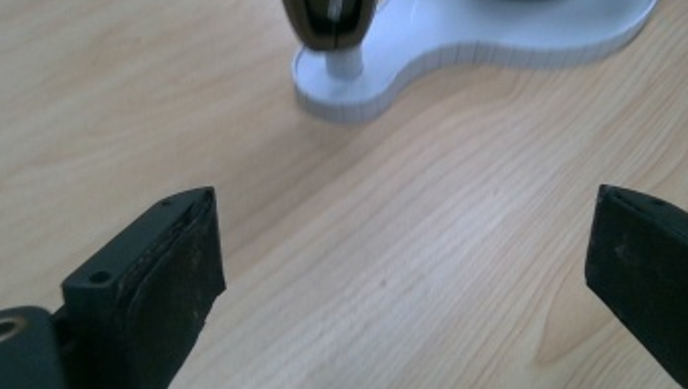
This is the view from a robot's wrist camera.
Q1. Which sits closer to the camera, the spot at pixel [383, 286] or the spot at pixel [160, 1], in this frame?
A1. the spot at pixel [383, 286]

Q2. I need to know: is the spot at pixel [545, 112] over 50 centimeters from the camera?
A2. No.

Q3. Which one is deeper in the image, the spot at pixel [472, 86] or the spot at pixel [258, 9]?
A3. Farther: the spot at pixel [258, 9]

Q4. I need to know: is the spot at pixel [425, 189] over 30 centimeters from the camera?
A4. No.

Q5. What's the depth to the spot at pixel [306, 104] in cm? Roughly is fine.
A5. Approximately 24 centimeters.

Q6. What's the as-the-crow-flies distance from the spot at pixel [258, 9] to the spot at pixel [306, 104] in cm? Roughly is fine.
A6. The distance is about 9 centimeters.

